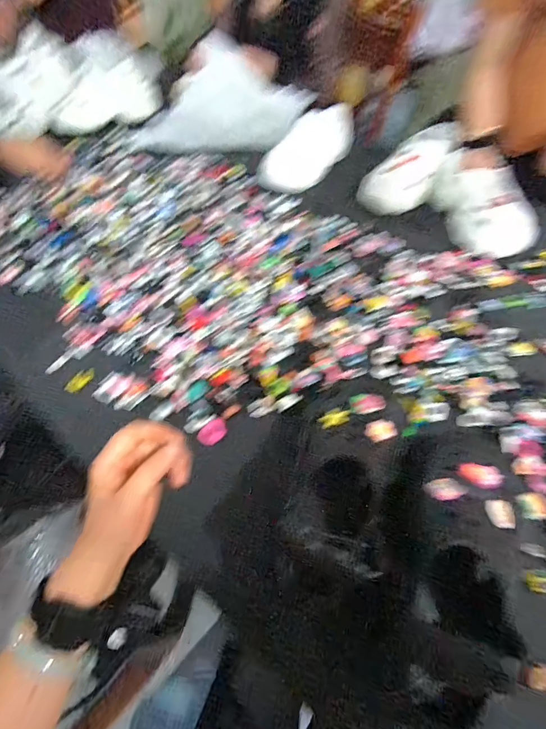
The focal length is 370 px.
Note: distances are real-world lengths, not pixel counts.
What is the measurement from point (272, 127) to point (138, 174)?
1.145 feet

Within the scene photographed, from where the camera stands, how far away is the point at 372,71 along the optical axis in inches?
52.02

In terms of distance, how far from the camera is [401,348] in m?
0.58

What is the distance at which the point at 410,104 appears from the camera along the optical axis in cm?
202.1

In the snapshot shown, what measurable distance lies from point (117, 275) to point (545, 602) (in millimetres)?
749

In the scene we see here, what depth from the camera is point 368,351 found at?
578 mm

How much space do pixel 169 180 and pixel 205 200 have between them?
0.351 ft

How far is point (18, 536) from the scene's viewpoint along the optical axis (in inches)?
28.86

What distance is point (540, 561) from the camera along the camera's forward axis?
1.317 feet

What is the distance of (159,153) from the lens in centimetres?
87.9

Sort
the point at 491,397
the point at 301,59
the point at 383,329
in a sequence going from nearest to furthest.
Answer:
the point at 491,397
the point at 383,329
the point at 301,59

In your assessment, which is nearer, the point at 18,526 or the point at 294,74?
the point at 18,526

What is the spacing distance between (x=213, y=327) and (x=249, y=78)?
2.107ft

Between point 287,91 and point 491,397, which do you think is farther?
point 287,91

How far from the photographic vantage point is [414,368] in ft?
1.80

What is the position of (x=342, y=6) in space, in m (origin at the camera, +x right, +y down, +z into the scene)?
(0.193, -0.993, 1.024)

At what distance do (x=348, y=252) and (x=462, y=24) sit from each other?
1781mm

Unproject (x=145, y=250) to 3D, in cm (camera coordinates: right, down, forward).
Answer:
(-24.2, -21.7, 70.3)

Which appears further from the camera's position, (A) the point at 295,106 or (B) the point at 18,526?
(A) the point at 295,106

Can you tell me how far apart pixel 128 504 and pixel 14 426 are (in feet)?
2.53

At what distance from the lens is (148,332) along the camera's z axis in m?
0.59

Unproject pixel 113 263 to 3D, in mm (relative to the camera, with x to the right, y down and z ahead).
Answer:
(-295, -187, 684)

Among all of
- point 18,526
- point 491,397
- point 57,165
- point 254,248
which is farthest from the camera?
point 57,165
